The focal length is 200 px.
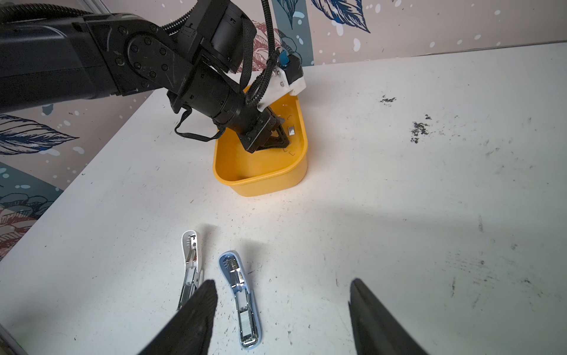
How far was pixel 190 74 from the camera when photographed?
230 mm

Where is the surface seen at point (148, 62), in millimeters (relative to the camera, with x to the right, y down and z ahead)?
(-133, -104, 197)

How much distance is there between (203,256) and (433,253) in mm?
327

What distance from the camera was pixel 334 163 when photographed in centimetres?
35.3

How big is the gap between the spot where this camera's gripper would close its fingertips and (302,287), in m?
0.193

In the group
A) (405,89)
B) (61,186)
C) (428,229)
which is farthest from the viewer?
(61,186)

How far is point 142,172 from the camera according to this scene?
0.486 m

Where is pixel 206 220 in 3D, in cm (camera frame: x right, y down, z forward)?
(-13.8, 7.8, 36.2)

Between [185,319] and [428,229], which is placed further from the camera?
[428,229]

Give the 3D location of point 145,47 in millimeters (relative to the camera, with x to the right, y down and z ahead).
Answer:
(-132, -114, 191)

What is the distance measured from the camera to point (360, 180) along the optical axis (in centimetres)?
32.3

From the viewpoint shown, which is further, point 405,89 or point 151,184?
point 151,184

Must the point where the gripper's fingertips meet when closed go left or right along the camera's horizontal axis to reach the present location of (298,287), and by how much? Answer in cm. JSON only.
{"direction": "right", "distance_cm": 2.2}

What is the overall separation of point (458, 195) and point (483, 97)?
201mm

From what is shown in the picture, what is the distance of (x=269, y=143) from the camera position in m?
0.369

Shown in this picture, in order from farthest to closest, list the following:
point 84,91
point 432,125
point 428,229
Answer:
point 432,125, point 428,229, point 84,91

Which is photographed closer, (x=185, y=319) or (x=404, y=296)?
(x=185, y=319)

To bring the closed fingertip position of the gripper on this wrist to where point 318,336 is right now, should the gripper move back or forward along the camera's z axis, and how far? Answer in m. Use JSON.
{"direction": "forward", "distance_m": 0.138}

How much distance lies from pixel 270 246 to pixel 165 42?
272mm

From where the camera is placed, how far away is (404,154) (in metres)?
0.326

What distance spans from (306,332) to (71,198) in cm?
64.0

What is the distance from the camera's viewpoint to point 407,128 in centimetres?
35.2

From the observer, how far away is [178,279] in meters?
0.315

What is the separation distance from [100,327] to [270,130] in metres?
0.390

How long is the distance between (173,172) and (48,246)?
30.6cm

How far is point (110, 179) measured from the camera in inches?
20.00

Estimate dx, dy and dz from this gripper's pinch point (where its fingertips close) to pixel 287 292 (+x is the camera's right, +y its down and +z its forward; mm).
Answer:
(7, 97, 171)
